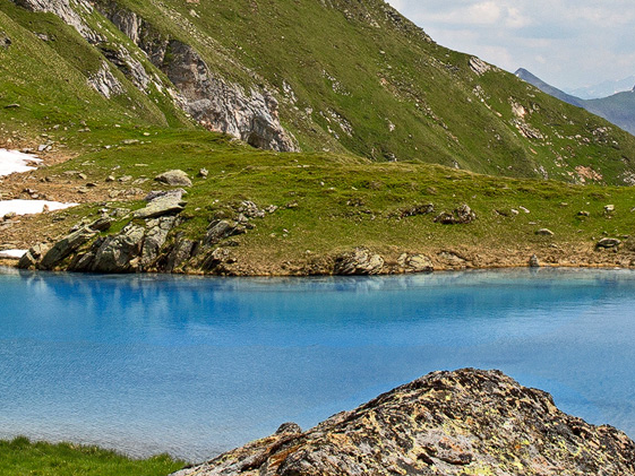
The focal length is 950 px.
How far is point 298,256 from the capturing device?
73434 millimetres

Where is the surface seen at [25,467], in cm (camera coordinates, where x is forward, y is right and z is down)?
(2670, -776, 613)

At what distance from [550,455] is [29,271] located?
212 ft

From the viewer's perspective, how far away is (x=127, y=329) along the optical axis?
169 feet

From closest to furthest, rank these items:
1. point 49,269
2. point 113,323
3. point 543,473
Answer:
point 543,473 < point 113,323 < point 49,269

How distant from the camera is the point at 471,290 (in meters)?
65.8

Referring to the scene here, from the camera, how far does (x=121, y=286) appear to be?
220ft

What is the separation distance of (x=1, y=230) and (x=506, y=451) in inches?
2841

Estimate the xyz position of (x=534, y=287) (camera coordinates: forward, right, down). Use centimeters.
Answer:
(6659, 1548, 342)

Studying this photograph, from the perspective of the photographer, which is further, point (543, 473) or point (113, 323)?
point (113, 323)

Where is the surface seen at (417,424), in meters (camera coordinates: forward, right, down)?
(9.85, 1.05, 1.90)

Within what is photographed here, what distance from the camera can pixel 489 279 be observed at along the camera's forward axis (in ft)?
230

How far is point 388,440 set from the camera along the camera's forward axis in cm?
934

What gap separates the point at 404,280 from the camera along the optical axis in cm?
6986

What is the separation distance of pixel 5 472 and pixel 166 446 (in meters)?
5.44

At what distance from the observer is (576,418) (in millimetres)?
10867

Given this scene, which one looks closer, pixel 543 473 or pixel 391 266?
pixel 543 473

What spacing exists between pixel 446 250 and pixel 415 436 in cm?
6818

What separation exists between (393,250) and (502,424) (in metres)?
65.0

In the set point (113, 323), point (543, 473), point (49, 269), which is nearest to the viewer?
point (543, 473)

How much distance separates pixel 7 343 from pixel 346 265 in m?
30.8

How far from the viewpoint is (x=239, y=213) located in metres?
77.1

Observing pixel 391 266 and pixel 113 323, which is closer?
pixel 113 323
